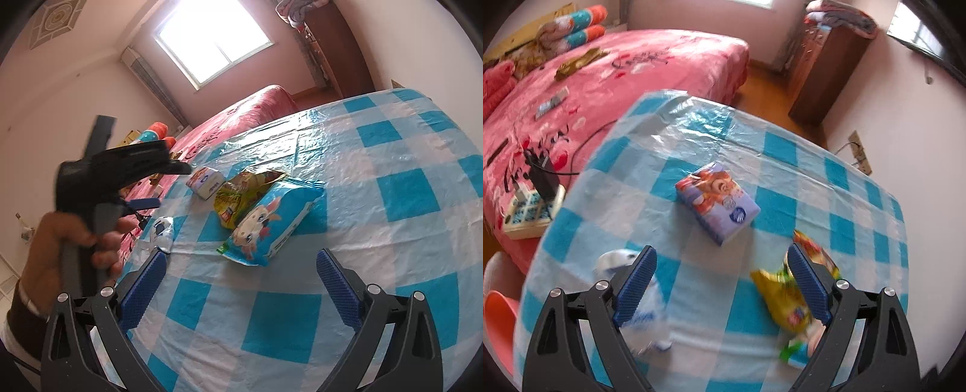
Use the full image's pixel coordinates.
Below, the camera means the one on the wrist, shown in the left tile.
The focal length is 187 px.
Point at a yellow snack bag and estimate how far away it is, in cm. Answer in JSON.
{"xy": [242, 193], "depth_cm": 21.7}
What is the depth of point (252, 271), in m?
0.167
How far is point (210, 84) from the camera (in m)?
2.426
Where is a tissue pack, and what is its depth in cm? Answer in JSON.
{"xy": [206, 181], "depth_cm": 30.1}
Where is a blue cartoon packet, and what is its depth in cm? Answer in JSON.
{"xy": [272, 223], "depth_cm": 15.1}
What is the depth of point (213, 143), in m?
0.912
